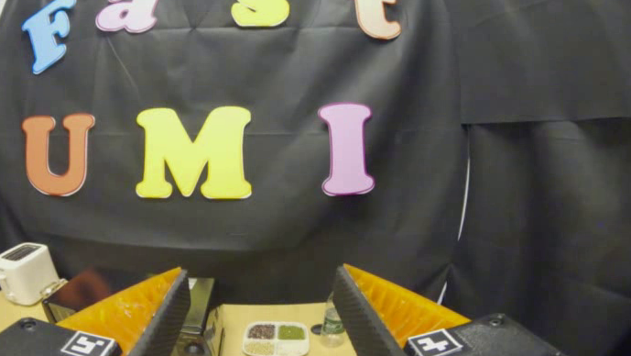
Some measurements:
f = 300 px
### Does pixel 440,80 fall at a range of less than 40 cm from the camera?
No

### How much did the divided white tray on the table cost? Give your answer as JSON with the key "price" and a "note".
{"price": null, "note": "The photo doesn't show what the tray cost."}

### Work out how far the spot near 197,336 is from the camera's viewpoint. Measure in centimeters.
41.0

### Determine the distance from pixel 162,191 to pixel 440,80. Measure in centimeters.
99.6

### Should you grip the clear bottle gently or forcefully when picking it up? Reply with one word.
Gently

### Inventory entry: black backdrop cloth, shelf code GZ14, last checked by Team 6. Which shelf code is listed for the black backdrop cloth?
The black backdrop cloth is listed under shelf code GZ14.

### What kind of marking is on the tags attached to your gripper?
Black-and-white square marker patterns

